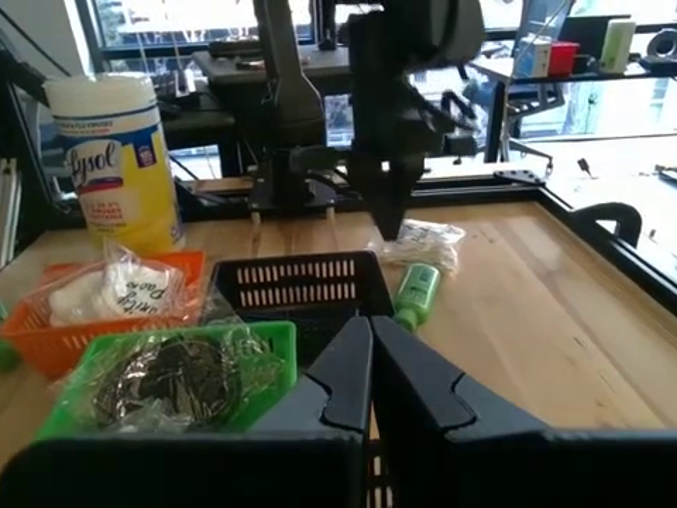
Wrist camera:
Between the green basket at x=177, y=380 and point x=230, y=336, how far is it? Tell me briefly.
Roughly 2 inches.
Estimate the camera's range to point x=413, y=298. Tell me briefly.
I'd estimate 17 inches.
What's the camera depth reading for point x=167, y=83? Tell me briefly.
The depth is 46 inches.
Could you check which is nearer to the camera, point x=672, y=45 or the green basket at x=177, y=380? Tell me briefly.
The closer one is the green basket at x=177, y=380.
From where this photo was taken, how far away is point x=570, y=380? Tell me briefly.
The depth is 14 inches.
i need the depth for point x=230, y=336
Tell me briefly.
The camera is 13 inches from point x=230, y=336.
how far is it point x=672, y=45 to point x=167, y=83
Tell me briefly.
I'd say 100 inches.
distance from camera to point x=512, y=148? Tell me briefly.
Roughly 136 inches from the viewpoint.
